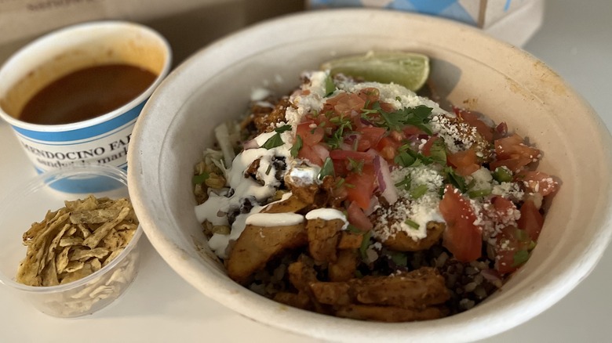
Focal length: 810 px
how long the lime wedge is?
A: 27 millimeters B: 8 millimeters C: 15 millimeters D: 49 millimeters
=> D
Compute the real length of the brown sauce in cup.
A: 34 millimeters B: 17 millimeters C: 68 millimeters
=> C
How much does the chopped cilantro near [400, 117] measure along its longest side?
A: 28 millimeters B: 60 millimeters
=> A
Please determine how far apart the diced tomato near [460, 226] and the diced onion near [384, 180] are.
A: 34 millimeters B: 21 millimeters
=> A
